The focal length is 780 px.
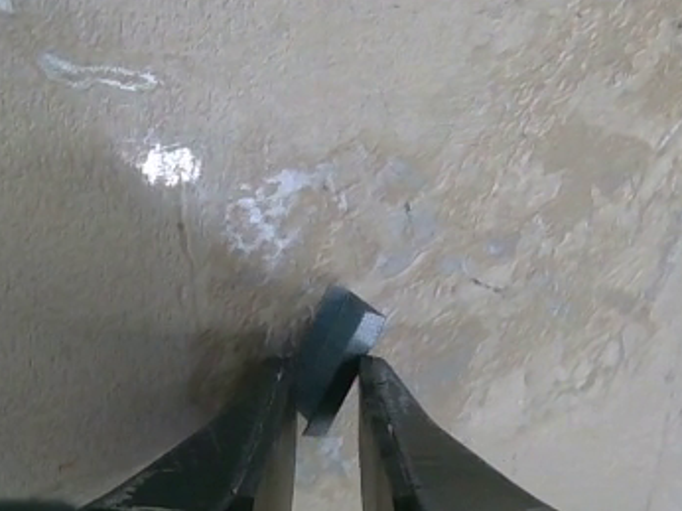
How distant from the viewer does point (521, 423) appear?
0.204m

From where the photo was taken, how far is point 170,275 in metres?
0.130

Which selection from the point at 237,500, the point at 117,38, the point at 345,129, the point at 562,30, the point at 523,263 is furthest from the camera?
the point at 523,263

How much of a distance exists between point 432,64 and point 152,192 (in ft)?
0.186

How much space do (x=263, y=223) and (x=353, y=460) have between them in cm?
6.5

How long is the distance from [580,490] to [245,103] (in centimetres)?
17.2

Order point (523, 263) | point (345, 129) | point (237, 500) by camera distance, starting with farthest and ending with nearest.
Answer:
point (523, 263)
point (345, 129)
point (237, 500)

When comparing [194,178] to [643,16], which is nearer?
[194,178]

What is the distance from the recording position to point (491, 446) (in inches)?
7.90

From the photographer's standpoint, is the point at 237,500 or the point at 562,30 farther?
the point at 562,30

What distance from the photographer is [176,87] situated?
0.118 meters

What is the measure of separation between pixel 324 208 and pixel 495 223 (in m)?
0.046

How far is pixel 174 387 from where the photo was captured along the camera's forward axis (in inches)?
5.45

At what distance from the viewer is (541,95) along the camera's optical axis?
0.162 meters

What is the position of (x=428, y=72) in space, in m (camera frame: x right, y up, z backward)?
(0.016, 0.034, -0.144)

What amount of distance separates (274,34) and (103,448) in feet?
0.251

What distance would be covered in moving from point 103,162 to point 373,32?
5.1 cm

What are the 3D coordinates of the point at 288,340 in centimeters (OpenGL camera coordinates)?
(-1.0, -1.6, -14.9)

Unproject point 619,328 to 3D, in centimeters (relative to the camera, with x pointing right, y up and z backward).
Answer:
(7.6, -2.0, -21.3)

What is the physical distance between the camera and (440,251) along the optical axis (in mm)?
163

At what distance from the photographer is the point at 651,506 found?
0.269m

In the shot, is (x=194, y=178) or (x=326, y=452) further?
(x=326, y=452)

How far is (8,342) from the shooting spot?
4.65 inches
